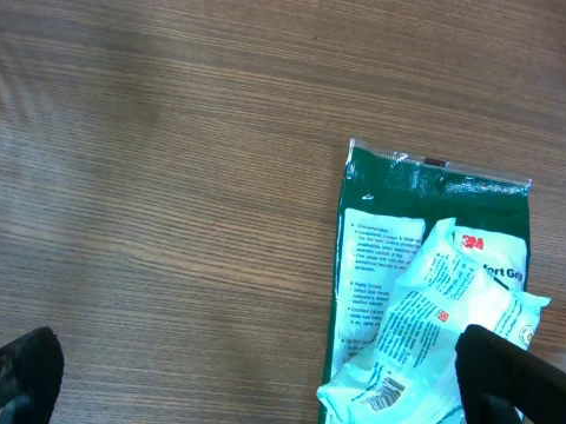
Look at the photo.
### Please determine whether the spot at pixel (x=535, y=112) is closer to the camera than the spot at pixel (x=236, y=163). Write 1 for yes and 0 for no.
0

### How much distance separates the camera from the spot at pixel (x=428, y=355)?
Approximately 19.6 cm.

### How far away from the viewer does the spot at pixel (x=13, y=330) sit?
Approximately 20.2 cm.

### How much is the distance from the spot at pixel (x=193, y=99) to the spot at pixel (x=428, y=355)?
Approximately 19.8 cm.

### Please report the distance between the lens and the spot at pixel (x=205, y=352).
Approximately 22.0 cm.

